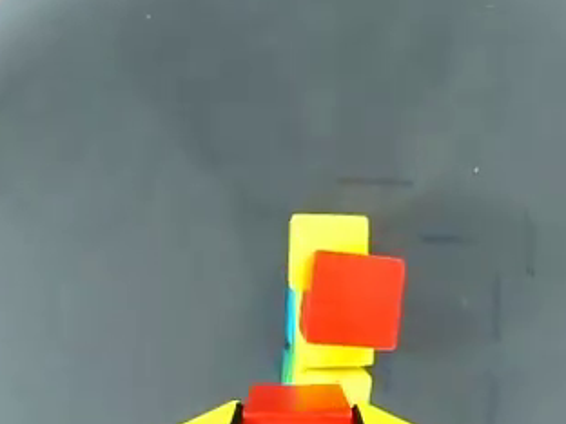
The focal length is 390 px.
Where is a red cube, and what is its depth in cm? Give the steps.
Pixel: (354, 299)
Endpoints: (304, 295), (401, 304)
Span in pixels = sqrt((401 - 304)^2 + (304 - 295)^2) = 97 px
Real span: about 3.1 cm
Distance = focal length * real span / span in pixels = 390 * 3.1 / 97 = 12.5 cm
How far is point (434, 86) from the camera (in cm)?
24.5
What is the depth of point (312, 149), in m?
0.237
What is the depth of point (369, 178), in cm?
24.0
